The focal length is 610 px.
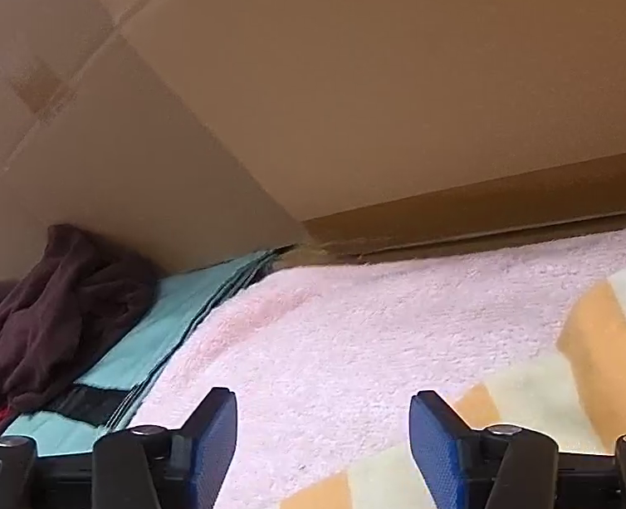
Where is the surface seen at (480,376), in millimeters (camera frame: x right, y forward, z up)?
(56, 201, -41)

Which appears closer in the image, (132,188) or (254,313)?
(254,313)

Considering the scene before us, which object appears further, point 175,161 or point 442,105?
point 175,161

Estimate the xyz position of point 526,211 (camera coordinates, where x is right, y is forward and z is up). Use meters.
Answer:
(0.085, 0.236, 0.017)

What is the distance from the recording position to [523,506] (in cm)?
7.2

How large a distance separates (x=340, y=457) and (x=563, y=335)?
0.089m

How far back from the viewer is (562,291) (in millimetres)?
203

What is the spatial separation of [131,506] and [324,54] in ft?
0.640

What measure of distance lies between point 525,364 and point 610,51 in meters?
0.103

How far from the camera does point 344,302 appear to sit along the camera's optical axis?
28.7cm

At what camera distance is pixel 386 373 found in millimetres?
233

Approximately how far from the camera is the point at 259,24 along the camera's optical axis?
23.6cm

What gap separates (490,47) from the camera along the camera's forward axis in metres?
0.190

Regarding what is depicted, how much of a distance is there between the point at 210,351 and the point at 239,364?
3.0 cm

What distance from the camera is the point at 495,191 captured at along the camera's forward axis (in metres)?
0.238

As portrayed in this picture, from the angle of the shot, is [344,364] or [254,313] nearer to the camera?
[344,364]

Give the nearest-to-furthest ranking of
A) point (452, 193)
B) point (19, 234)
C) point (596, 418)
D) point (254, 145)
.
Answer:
point (596, 418)
point (452, 193)
point (254, 145)
point (19, 234)

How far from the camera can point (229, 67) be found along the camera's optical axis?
0.266 m

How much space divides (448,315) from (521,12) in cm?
11.6

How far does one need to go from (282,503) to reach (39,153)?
15.91 inches

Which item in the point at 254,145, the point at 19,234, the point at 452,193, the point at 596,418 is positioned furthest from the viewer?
the point at 19,234

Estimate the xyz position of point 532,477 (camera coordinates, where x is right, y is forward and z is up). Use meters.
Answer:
(0.031, 0.079, -0.032)

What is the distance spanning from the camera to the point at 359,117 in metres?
0.247
